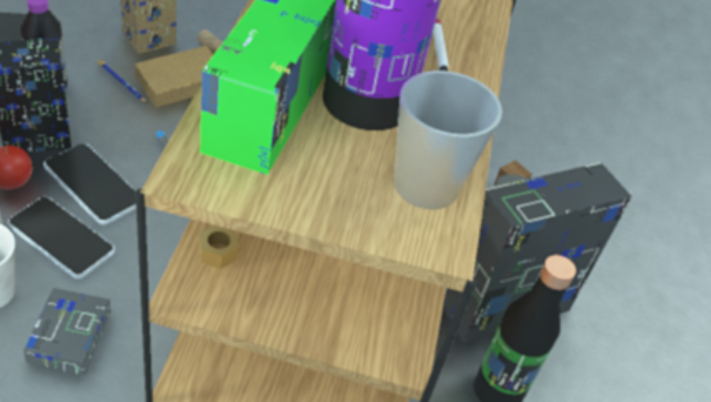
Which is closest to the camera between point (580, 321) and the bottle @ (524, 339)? the bottle @ (524, 339)
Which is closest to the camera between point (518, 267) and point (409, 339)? point (409, 339)
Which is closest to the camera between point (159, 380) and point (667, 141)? point (159, 380)
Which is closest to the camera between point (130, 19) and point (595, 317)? point (595, 317)
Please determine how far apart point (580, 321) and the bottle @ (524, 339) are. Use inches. approx. 9.4 inches
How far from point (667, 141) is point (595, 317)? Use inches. approx. 16.4 inches
